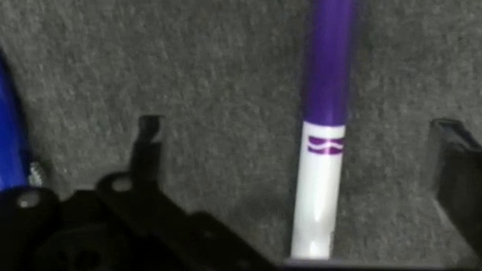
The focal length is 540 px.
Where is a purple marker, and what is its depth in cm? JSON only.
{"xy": [336, 3], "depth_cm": 18.3}
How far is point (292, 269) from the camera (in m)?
0.088
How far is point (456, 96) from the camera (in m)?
0.196
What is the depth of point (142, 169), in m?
0.126
